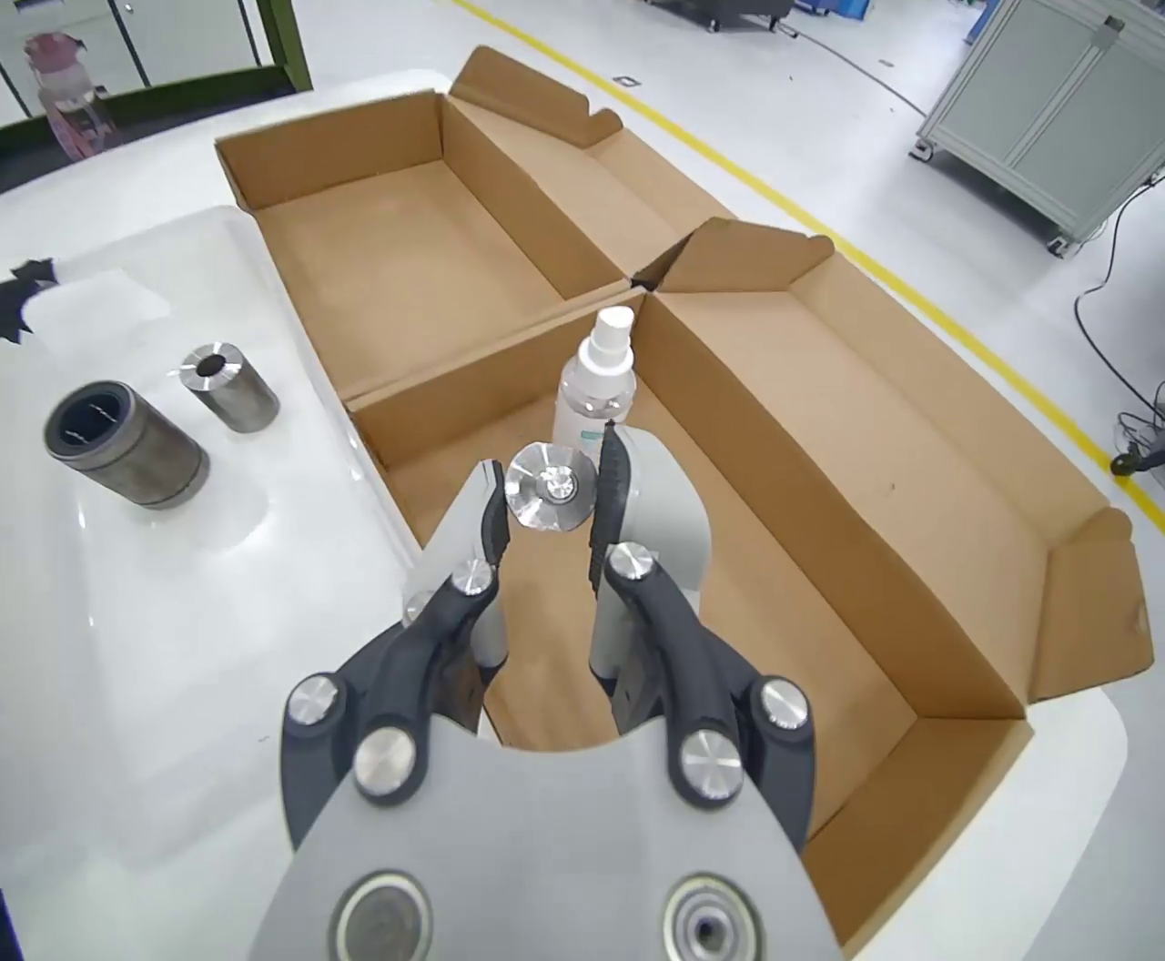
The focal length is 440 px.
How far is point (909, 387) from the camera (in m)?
0.362
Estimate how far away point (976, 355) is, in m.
1.311
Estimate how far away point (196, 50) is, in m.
1.289
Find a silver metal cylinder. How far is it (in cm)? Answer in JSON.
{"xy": [106, 455], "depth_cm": 21.9}
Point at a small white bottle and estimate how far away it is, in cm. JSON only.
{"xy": [596, 389], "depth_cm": 21.0}
